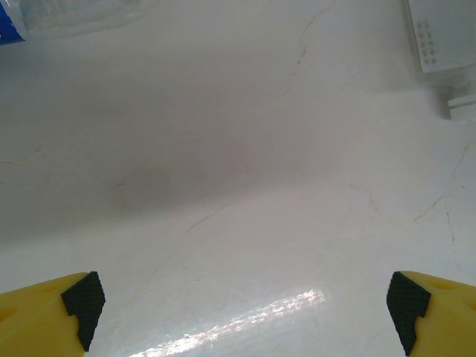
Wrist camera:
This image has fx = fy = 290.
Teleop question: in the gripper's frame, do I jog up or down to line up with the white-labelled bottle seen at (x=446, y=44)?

It's up.

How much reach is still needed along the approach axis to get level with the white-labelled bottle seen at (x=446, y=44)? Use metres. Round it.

It's 0.19m.

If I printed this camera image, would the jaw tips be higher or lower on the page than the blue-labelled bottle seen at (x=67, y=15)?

The jaw tips are lower in the camera image.

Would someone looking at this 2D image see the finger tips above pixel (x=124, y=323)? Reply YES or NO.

YES.

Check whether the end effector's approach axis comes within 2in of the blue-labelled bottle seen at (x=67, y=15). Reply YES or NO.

NO

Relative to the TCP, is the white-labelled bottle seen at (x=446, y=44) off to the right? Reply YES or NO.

YES

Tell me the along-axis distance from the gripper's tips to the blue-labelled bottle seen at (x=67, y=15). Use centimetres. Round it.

Approx. 10cm.

